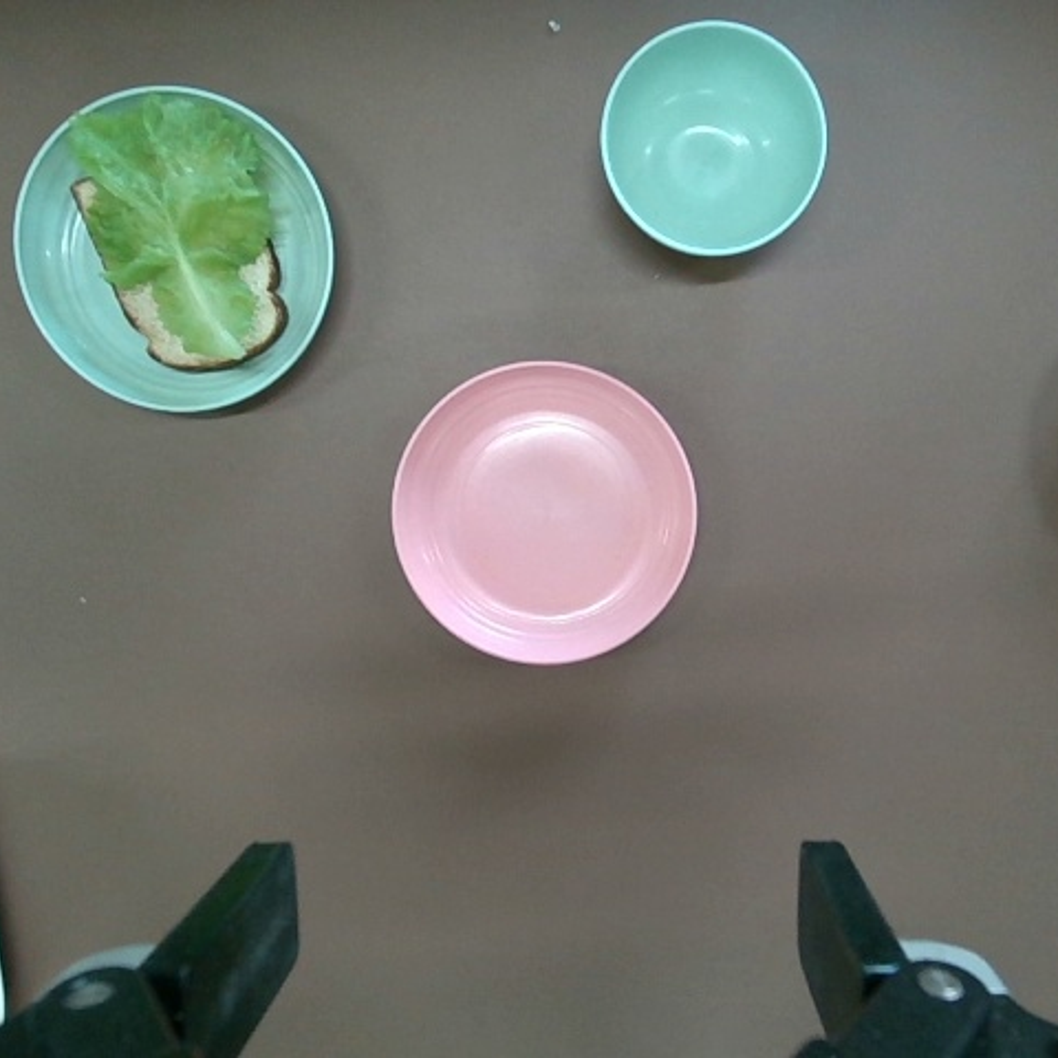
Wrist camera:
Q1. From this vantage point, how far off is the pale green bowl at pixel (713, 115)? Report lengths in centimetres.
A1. Somewhere near 54.2 centimetres.

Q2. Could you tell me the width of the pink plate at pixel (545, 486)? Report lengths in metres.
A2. Best guess: 0.197 metres.

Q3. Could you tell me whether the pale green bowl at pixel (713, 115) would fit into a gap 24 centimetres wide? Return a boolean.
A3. True

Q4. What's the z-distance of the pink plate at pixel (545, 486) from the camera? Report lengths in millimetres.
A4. 576 millimetres or so.

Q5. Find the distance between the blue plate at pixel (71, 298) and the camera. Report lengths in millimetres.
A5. Looks like 548 millimetres.

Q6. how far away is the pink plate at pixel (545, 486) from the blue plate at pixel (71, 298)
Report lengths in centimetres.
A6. Straight line: 32.9 centimetres.

